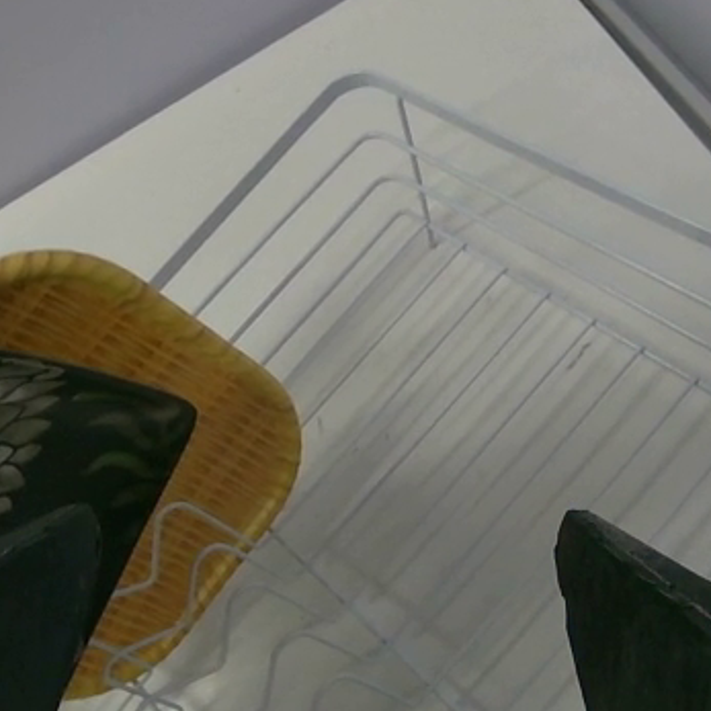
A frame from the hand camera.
Q1. Is the separation between the dish rack at 507,345 and the tool tip below 680 millimetres? Reply YES or NO.
A1. YES

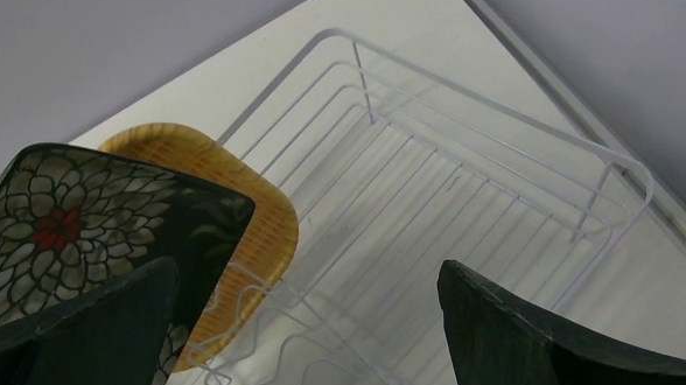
Q2. Is the separation between the dish rack at 407,172 and the tool tip below 730 millimetres? Reply YES or NO.
A2. YES

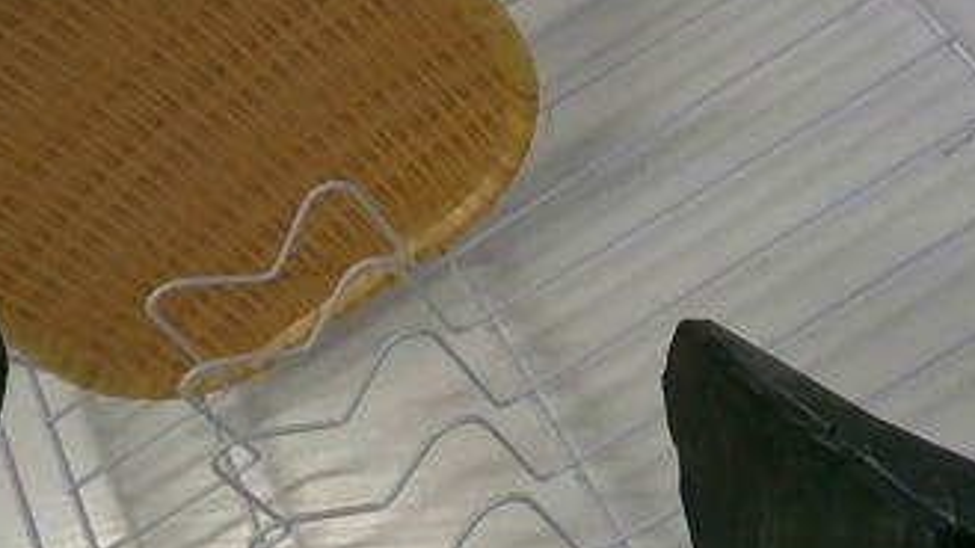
Q3. Is the separation between the rounded-square bamboo plate at 217,13 and the tool tip below 410 millimetres? Reply YES or NO.
A3. YES

